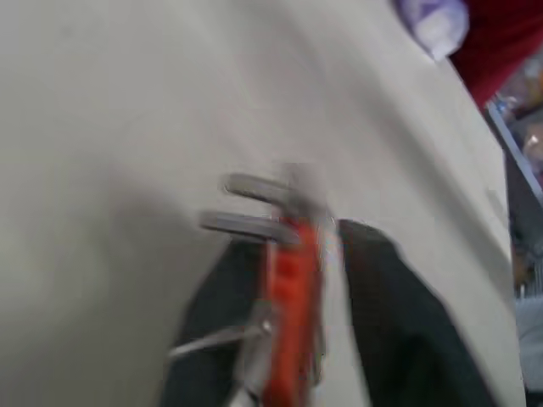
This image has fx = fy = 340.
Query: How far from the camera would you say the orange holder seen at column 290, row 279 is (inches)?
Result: 2.8 inches
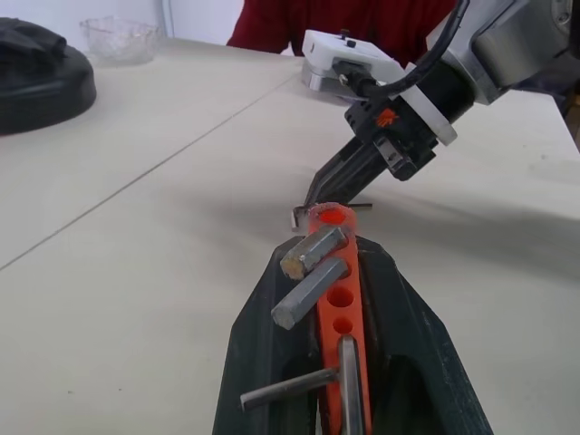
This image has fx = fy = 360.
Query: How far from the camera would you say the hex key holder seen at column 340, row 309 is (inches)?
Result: 2.6 inches
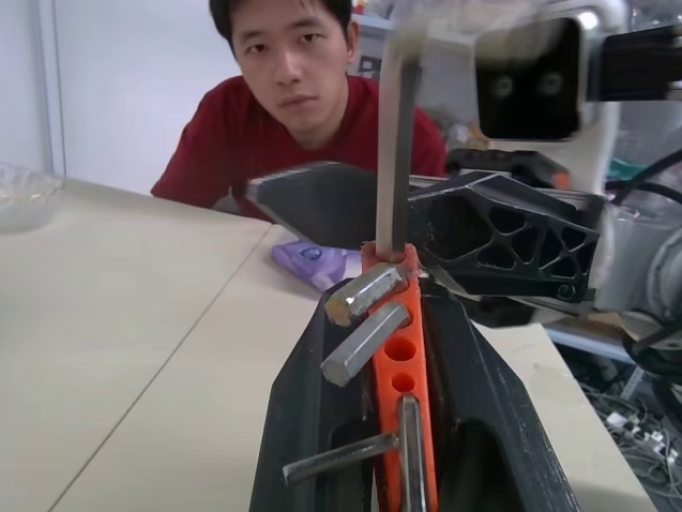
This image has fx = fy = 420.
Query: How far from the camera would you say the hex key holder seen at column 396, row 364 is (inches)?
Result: 2.6 inches
